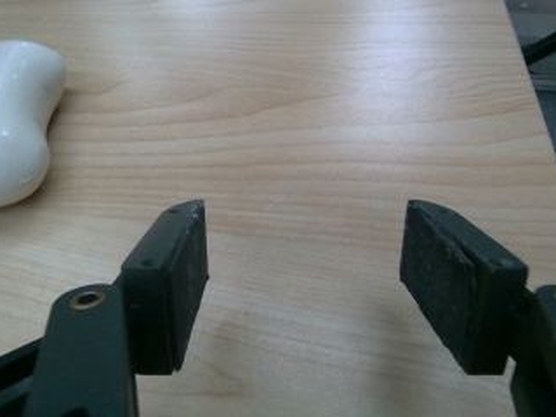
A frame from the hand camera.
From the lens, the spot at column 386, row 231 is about 13.0 cm away.
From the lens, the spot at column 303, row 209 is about 13.8 cm away.
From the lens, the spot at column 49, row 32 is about 23.7 cm away.
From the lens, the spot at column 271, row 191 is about 14.4 cm away.
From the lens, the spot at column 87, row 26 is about 23.7 cm away.
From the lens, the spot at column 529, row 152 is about 14.7 cm away.
